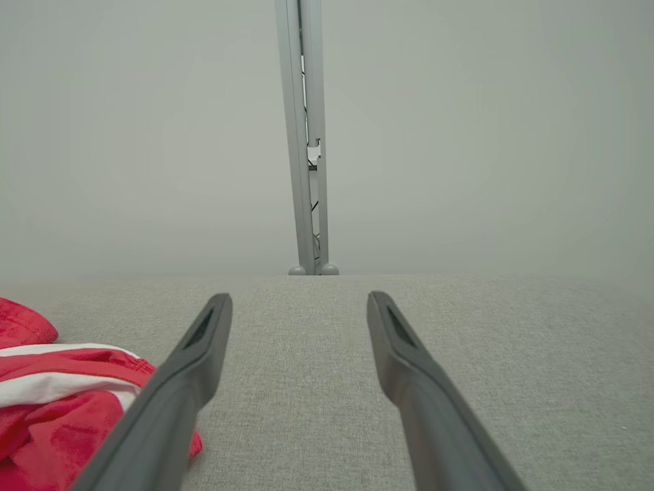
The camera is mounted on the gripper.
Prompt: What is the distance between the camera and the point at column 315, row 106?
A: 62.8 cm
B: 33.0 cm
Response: A

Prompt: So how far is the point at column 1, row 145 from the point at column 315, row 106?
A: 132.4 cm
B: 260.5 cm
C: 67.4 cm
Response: C

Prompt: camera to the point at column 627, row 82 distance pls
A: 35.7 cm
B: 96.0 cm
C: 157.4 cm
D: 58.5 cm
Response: D

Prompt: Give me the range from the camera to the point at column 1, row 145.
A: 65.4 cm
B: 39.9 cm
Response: A

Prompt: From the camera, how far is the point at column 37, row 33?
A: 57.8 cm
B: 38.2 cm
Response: A

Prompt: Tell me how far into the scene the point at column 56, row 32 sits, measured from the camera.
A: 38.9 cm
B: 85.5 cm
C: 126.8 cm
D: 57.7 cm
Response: D

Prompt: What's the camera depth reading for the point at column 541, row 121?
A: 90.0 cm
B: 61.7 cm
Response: B

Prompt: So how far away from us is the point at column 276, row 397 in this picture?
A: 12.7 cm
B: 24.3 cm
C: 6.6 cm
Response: B

